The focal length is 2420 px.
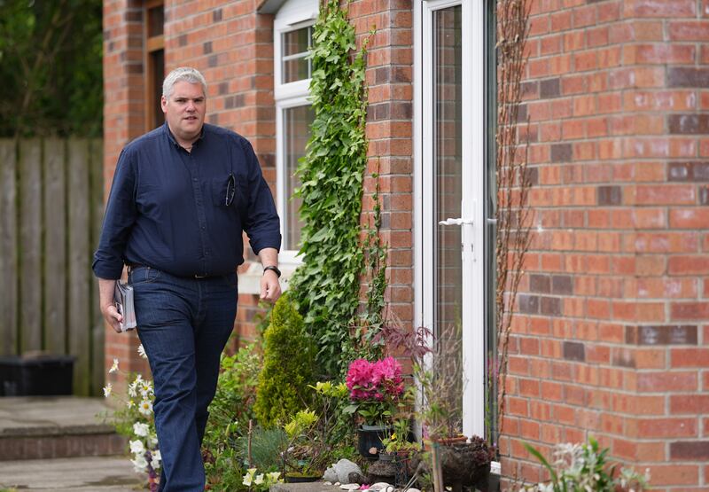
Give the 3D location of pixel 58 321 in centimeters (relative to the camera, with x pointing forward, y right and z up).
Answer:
(2127, -259, -66)

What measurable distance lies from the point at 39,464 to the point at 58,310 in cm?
508

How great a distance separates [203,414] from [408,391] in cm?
96

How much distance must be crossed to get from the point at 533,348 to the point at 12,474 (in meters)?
6.12

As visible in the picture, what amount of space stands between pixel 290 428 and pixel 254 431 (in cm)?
93

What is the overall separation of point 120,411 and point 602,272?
21.6 feet

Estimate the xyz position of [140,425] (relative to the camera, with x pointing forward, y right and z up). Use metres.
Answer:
(12.80, -1.13, -0.95)

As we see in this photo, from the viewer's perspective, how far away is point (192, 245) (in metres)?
10.6

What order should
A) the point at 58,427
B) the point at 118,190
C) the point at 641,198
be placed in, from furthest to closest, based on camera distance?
the point at 58,427 > the point at 118,190 > the point at 641,198

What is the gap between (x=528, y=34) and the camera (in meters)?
10.1

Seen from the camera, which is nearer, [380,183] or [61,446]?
[380,183]

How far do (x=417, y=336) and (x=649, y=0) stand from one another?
3.36 metres

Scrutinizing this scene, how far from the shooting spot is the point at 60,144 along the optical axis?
21224 mm

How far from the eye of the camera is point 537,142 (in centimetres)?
998

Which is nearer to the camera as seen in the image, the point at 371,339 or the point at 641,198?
the point at 641,198

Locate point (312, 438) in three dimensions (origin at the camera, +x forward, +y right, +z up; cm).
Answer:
(1250, -22, -99)

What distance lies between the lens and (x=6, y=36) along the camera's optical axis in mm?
25955

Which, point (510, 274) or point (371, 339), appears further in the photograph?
point (371, 339)

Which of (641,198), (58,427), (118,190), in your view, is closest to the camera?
(641,198)

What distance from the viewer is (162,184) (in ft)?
35.0

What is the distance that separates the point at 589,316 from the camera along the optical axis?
940cm

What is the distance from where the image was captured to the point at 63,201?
21.2 metres

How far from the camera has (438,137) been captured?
12.1 metres
